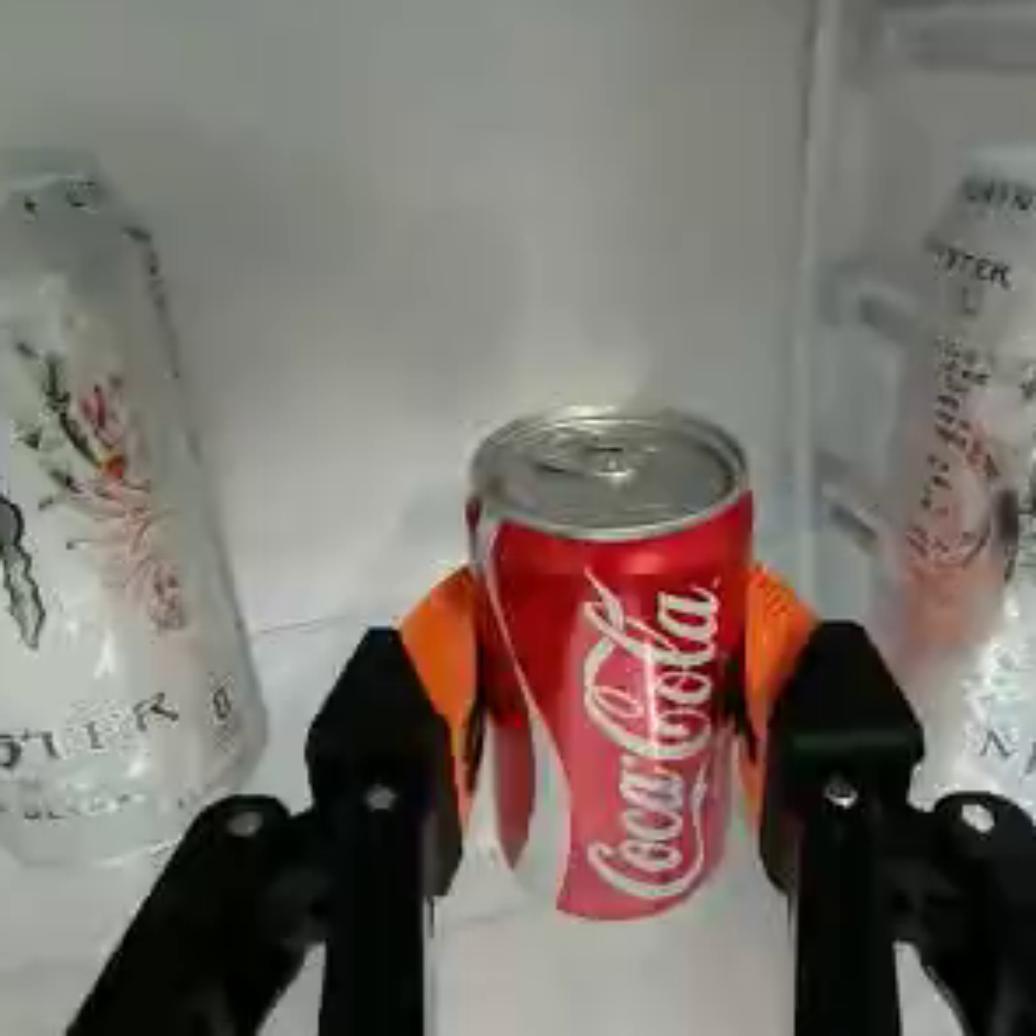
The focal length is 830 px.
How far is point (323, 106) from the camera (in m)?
0.24
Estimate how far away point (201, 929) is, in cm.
10.6
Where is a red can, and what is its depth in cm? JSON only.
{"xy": [614, 516], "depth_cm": 15.0}
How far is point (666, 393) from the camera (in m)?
0.31
